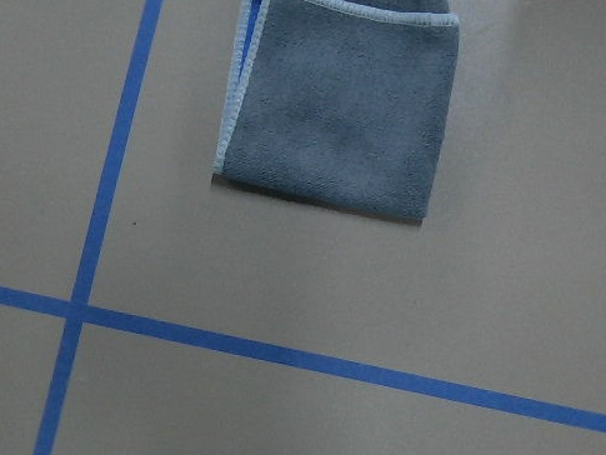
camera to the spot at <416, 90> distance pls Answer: around 0.327 meters
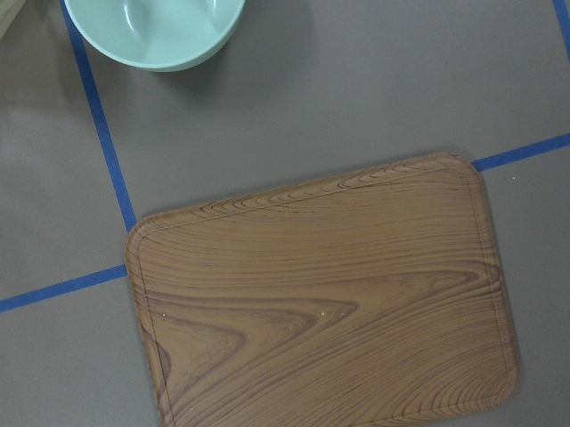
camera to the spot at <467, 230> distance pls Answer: around 0.337 meters
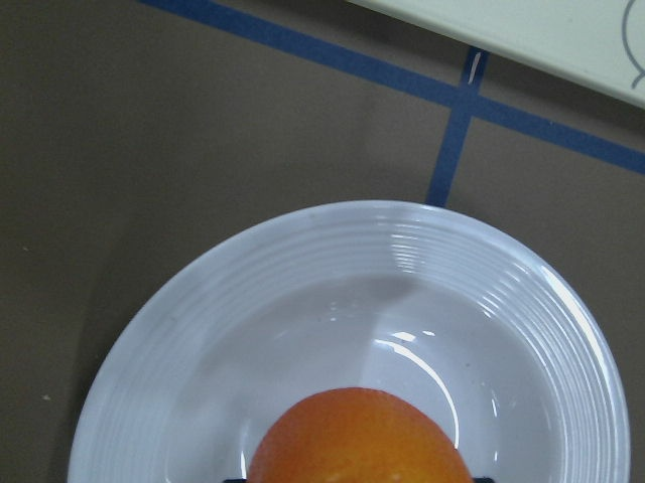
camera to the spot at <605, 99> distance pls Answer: around 0.225 meters
